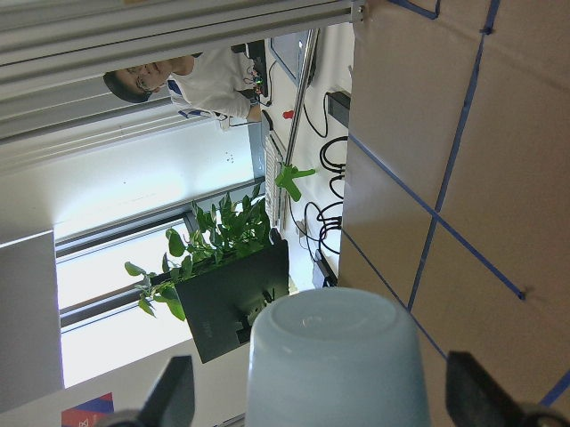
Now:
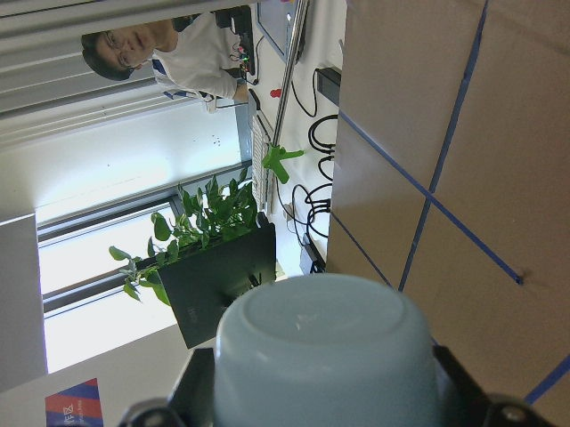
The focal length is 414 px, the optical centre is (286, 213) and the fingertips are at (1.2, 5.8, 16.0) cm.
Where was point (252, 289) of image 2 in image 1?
[275, 301]
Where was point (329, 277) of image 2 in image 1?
[338, 290]
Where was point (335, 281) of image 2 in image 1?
[344, 293]
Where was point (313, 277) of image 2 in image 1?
[326, 291]
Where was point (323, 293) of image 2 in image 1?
[335, 302]
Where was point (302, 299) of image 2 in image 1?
[318, 307]
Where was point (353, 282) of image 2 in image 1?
[358, 294]
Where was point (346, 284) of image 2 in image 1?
[353, 295]
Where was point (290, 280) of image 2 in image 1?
[305, 293]
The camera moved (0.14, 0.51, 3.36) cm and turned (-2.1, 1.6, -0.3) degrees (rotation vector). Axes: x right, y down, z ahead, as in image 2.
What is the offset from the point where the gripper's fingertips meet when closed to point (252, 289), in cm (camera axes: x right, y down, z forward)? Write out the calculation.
Same point in image 1: (275, 301)
Lens distortion: small, but the shift is too small to rely on once the turn is undone
Depth by eye ≈ 14.1 cm
Right of the camera = (x − centre x) × depth / focal length = (252 − 286) × 14.1 / 414 = -1.2 cm
Down from the camera = (y − centre y) × depth / focal length = (289 − 213) × 14.1 / 414 = 2.6 cm
From the fingertips = (right, down, depth) − fingertips = (-1.2, 2.6, 14.1) − (1.2, 5.8, 16.0) = (-2.4, -3.2, -1.9) cm
Between the fingers? no
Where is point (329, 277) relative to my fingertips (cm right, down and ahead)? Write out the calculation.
Same point in image 1: (338, 290)
Lens distortion: small
With the camera's turn undone = (338, 290) rotated by (2.1, -1.6, 0.3) degrees = (326, 274)
Disparity in x = 326 − 329 = -3 px, too small to triangulate
Depth by eye ≈ 15.4 cm
Right of the camera = (x − centre x) × depth / focal length = (329 − 286) × 15.4 / 414 = 1.6 cm
Down from the camera = (y − centre y) × depth / focal length = (277 − 213) × 15.4 / 414 = 2.4 cm
From the fingertips = (right, down, depth) − fingertips = (1.6, 2.4, 15.4) − (1.2, 5.8, 16.0) = (0.4, -3.4, -0.6) cm
Between the fingers? no
